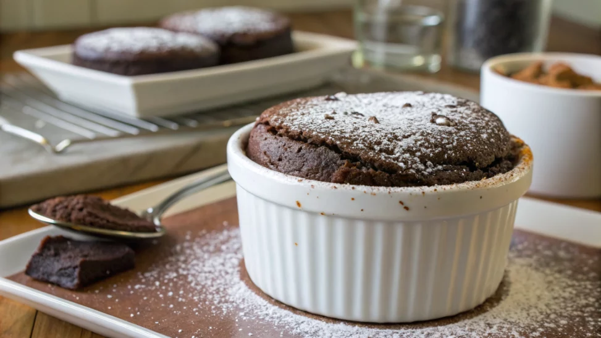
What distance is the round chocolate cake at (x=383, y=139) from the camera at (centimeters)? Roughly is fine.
It's 30 cm away.

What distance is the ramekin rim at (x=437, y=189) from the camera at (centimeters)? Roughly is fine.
It's 29 cm away.

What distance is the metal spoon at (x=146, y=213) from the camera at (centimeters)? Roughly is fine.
It's 38 cm away.

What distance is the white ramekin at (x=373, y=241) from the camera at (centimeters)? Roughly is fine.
It's 30 cm away.

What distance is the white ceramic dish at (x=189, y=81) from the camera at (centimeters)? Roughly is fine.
It's 47 cm away.

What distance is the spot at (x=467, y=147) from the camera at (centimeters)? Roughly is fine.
It's 30 cm away.

